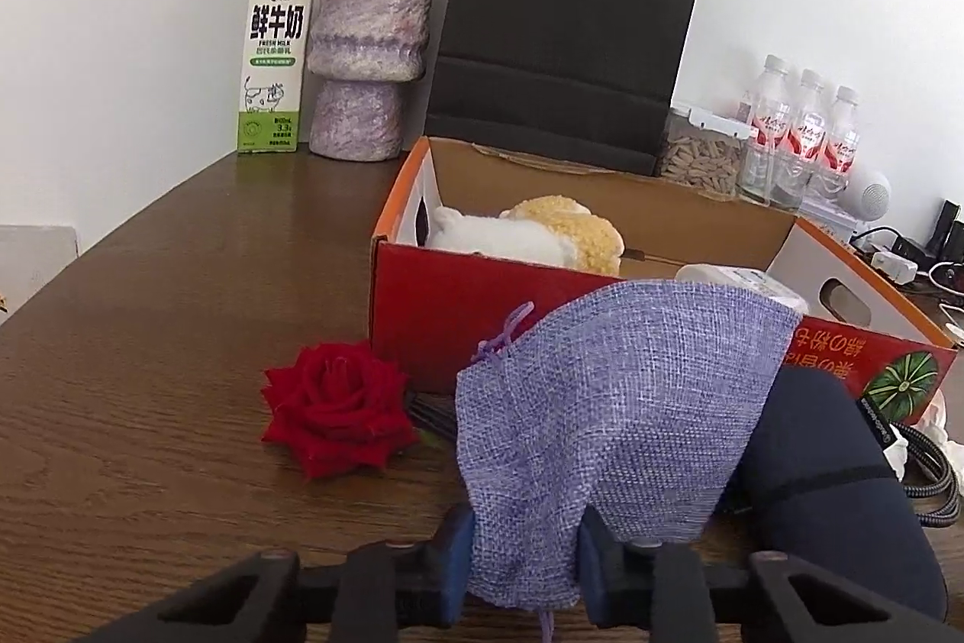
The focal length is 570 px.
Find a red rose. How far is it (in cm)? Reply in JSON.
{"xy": [336, 405], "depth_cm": 19.7}
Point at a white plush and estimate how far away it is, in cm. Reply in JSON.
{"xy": [519, 240], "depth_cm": 31.0}
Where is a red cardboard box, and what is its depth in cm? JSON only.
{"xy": [434, 302], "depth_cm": 23.1}
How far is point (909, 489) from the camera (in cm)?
22.5
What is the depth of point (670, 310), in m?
0.15
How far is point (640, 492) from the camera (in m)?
0.15
